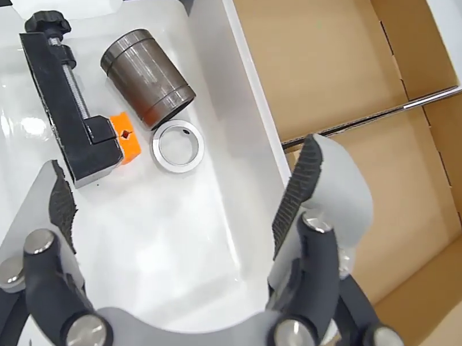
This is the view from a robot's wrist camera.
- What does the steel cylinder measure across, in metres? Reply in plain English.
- The steel cylinder: about 0.050 metres.
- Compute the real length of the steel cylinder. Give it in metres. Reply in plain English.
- Best guess, 0.074 metres.
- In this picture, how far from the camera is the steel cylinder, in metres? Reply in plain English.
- It's about 0.219 metres away.
